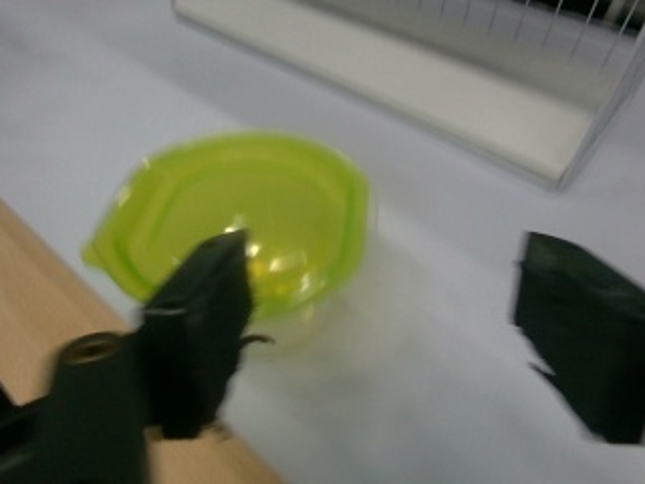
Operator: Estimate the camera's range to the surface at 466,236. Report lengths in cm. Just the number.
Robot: 25.0
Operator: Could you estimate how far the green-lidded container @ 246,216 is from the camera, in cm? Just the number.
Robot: 18.1
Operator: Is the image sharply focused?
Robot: No, the image is noticeably blurry.
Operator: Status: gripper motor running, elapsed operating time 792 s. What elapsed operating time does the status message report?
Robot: The reported elapsed operating time is 792 s.
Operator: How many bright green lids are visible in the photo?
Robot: One lid
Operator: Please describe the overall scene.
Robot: A container with a translucent lime-green lid rests on a white surface, with dark gripper fingers on either side of the view. A white wire rack or tray stands at the top, and a strip of light wood-coloured surface is visible at the lower left.
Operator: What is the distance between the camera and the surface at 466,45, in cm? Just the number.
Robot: 37.9
